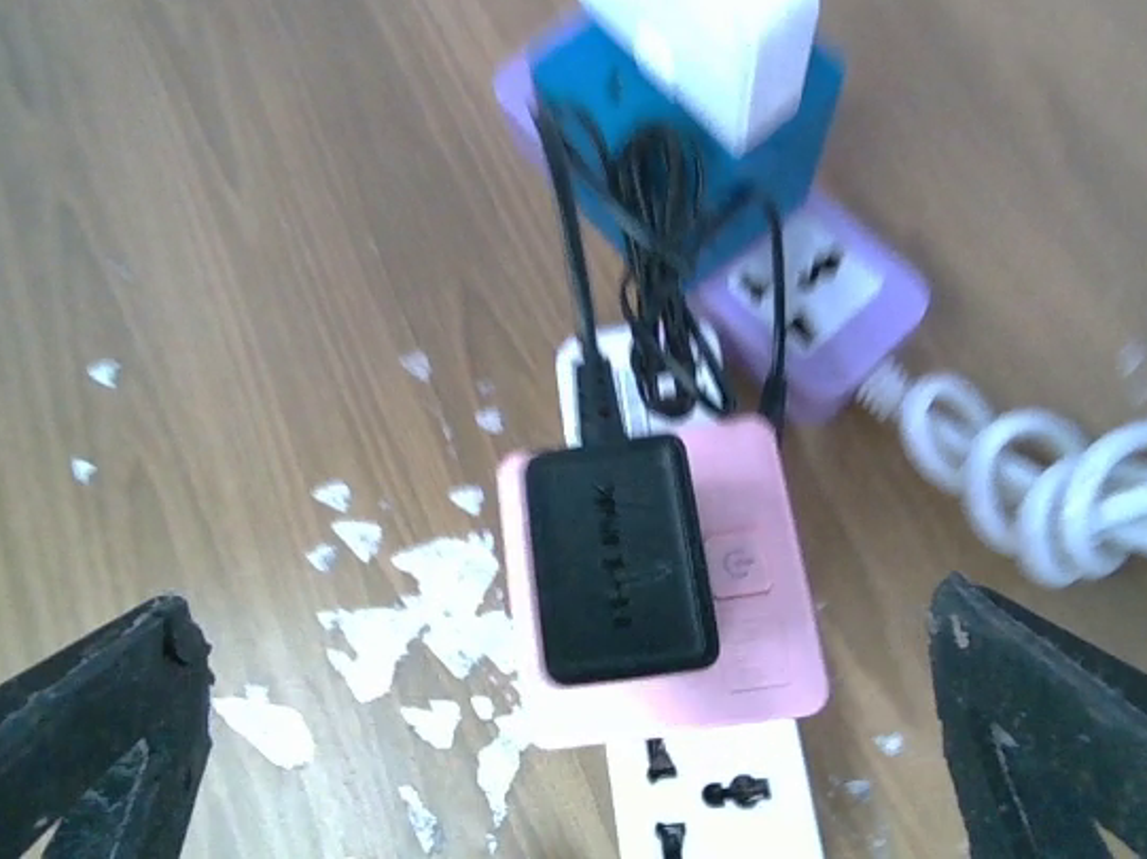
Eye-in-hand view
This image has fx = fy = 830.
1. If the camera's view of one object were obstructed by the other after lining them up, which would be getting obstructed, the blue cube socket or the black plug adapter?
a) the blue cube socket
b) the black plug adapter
a
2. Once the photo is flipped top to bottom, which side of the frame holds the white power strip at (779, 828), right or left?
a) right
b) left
a
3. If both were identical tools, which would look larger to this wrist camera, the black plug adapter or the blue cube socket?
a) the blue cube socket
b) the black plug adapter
b
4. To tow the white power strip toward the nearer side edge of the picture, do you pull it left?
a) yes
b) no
b
